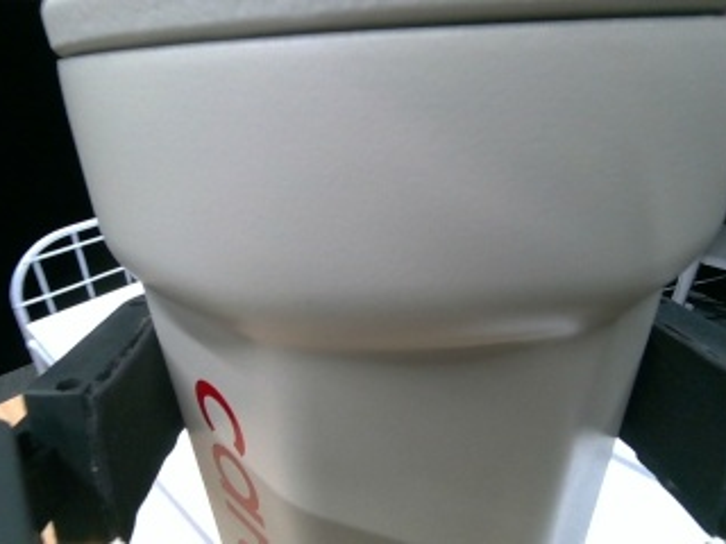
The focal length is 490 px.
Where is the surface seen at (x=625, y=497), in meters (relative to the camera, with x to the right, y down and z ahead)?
(0.105, 0.090, 0.200)

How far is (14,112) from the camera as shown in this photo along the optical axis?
43.30 inches

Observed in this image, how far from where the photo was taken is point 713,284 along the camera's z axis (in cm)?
180.3

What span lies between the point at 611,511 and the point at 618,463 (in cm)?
2.6

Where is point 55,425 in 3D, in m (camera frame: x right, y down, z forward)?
(-0.040, 0.020, 0.063)

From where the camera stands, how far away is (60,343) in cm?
29.0

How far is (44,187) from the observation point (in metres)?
1.193

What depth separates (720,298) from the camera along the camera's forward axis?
1812mm

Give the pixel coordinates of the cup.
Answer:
(400, 261)

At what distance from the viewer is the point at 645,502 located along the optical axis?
0.650 ft

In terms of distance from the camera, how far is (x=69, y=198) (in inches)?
48.96

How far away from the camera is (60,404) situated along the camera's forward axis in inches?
2.42
